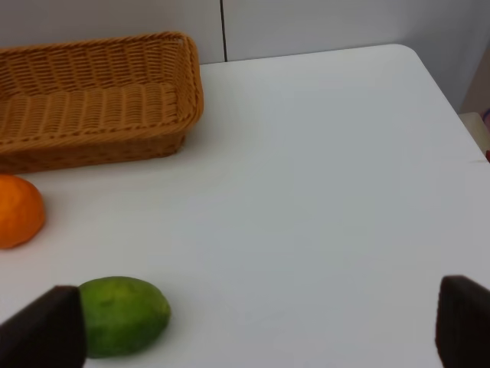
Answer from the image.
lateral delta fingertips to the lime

Left: 9.3 cm.

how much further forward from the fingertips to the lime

Approx. 18.5 cm.

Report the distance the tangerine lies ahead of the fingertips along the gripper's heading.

Approx. 29.8 cm.

